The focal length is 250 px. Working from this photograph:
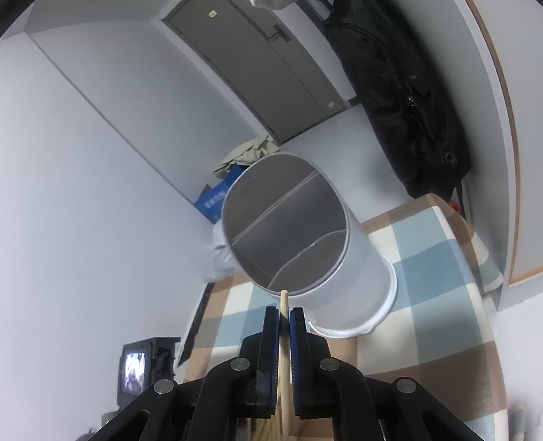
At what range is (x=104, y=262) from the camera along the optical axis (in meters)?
0.928

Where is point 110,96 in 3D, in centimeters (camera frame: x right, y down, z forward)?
(-104.1, -84.1, 121.1)

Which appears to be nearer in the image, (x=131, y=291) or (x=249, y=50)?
(x=131, y=291)

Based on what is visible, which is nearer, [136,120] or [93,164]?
[93,164]

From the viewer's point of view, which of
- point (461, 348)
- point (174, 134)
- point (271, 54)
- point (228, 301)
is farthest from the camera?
point (271, 54)

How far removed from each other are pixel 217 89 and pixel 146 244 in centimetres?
184.1

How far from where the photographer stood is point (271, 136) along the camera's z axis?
8.461 ft

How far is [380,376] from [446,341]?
0.070 meters

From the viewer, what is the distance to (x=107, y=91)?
1198 millimetres

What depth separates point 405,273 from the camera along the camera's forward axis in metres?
0.243

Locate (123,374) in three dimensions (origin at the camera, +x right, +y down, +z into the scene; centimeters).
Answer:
(-16.4, 15.9, 19.4)

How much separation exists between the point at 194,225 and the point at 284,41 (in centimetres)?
186.8

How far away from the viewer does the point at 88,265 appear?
2.814 feet

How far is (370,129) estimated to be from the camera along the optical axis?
61.13 inches

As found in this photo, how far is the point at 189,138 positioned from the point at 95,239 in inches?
41.09

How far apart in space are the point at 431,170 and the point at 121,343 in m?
1.214

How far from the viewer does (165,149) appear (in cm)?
146.7

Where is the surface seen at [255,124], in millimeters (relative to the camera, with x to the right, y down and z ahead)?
(-182, -1028, 2500)

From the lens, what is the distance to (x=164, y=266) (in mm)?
1170

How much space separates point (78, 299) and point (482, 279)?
4.262ft

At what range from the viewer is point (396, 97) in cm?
31.9

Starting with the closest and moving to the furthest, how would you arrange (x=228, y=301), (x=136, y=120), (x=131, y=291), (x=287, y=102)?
(x=228, y=301) → (x=131, y=291) → (x=136, y=120) → (x=287, y=102)
